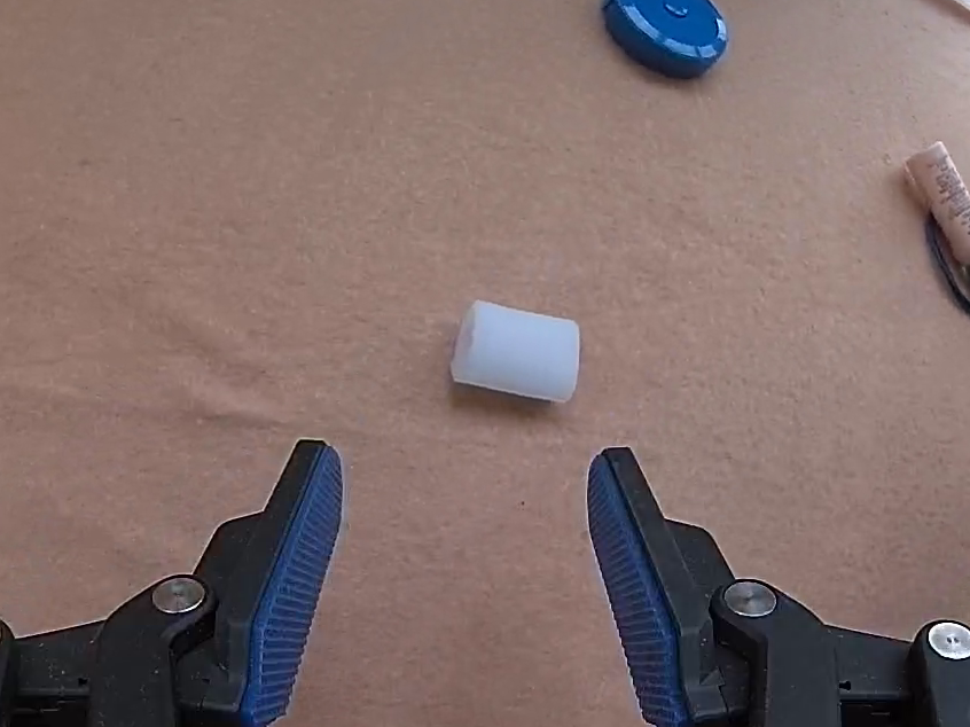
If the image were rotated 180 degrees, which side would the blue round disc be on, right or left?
left
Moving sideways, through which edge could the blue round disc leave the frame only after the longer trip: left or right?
left
